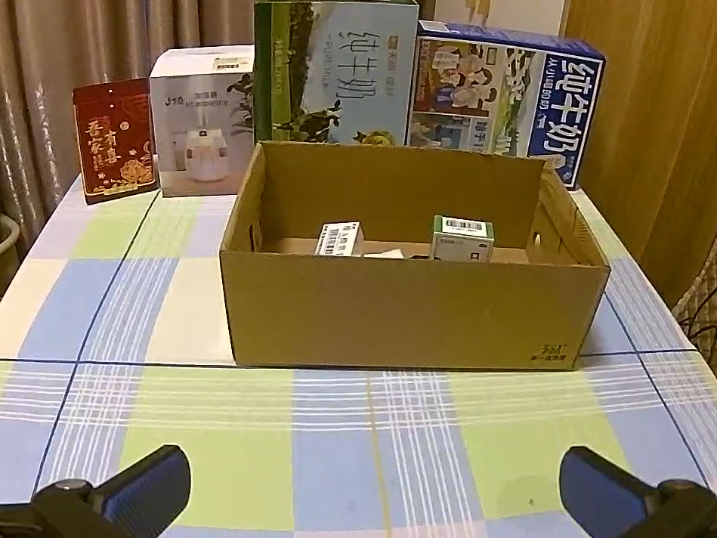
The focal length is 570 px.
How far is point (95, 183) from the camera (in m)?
0.69
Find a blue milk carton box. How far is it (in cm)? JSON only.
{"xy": [507, 99], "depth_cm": 73.7}
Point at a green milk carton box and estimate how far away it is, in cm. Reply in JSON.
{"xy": [333, 64], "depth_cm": 64.7}
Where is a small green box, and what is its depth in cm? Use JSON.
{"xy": [462, 238], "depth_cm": 50.3}
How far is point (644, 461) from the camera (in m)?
0.46
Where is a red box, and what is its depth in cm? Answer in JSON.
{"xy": [116, 140], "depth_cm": 67.0}
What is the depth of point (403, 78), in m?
0.68
